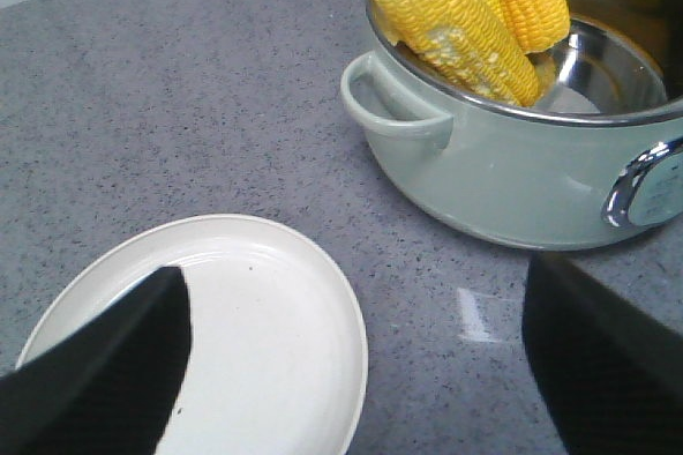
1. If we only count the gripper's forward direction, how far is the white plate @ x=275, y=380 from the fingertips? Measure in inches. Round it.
about 6 in
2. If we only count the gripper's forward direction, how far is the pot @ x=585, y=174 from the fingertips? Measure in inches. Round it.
about 7 in
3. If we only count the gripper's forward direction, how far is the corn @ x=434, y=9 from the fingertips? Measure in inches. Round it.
about 8 in
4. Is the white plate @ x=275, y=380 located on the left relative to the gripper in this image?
yes
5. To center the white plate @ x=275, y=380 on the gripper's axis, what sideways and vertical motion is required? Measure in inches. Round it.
left by 2 in, down by 7 in
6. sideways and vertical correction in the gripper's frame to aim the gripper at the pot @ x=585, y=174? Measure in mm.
right by 124 mm, down by 52 mm
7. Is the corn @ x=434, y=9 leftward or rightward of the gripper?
right
